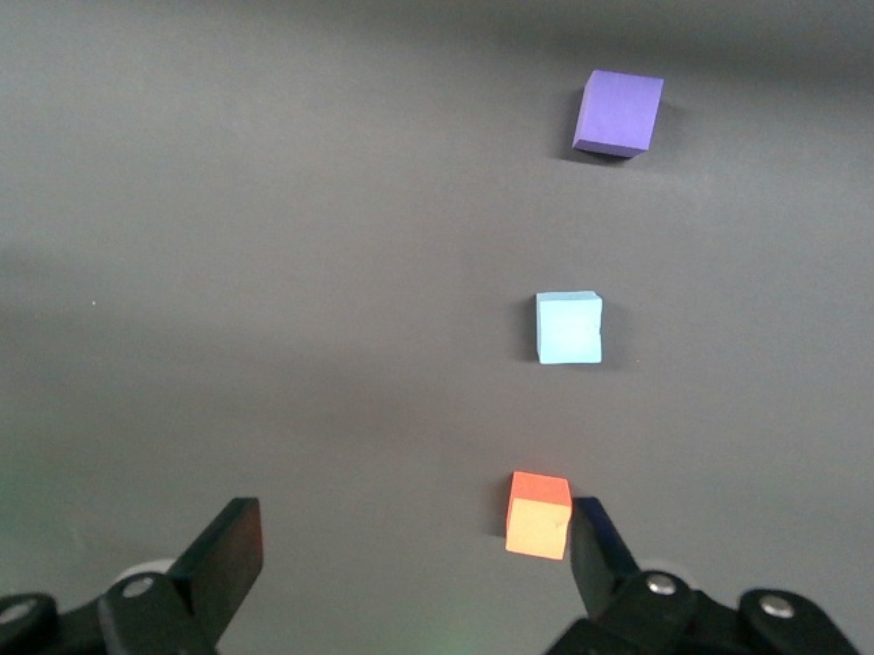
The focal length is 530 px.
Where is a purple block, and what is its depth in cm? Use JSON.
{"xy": [620, 103], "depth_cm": 46.0}
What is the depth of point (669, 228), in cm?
53.0
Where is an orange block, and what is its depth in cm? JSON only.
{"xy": [538, 512], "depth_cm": 54.2}
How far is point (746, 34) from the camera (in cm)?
48.9
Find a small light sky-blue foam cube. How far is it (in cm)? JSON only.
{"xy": [568, 314], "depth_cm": 49.8}
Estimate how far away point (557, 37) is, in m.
0.51
